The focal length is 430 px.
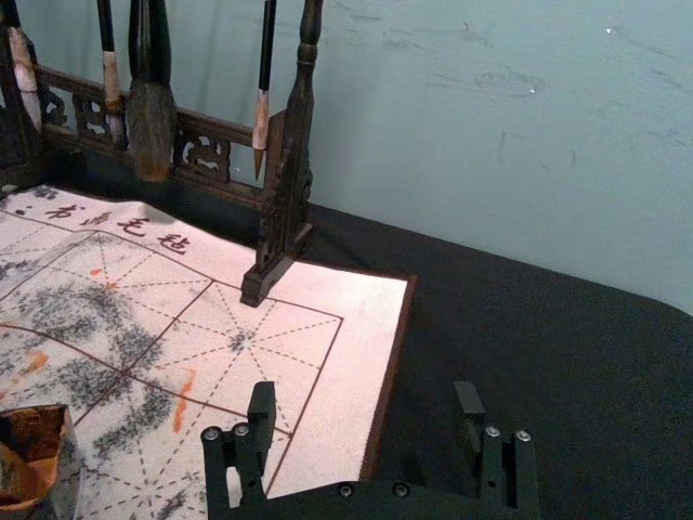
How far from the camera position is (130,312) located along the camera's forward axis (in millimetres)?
273

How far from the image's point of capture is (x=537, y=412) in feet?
0.860

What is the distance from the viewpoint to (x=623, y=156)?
35.1cm

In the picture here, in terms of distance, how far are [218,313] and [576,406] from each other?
24.2 centimetres

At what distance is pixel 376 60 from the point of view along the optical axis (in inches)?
14.42

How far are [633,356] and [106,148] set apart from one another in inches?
17.43

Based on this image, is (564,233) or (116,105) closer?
(116,105)

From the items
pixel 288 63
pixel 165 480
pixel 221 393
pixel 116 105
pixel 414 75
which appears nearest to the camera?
pixel 165 480

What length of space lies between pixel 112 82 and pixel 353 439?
287 millimetres

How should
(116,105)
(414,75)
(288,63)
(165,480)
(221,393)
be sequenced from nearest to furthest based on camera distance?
(165,480)
(221,393)
(116,105)
(414,75)
(288,63)

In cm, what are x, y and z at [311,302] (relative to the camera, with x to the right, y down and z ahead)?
(-2.4, 3.1, 31.1)

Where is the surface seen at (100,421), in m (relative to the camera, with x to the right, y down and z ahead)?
(-0.122, 0.081, 0.212)

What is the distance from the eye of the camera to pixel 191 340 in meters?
0.265

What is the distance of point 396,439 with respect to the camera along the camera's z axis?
0.231 metres

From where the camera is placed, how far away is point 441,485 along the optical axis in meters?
0.214

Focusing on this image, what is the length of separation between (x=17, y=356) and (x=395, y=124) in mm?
326

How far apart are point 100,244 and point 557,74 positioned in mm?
379

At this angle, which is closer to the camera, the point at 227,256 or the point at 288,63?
the point at 227,256

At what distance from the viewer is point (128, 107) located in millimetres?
284

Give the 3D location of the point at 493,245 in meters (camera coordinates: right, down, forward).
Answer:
(0.146, -0.014, 0.415)

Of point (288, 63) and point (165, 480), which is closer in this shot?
point (165, 480)

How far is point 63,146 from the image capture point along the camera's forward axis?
392 millimetres

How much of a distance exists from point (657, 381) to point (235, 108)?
427mm
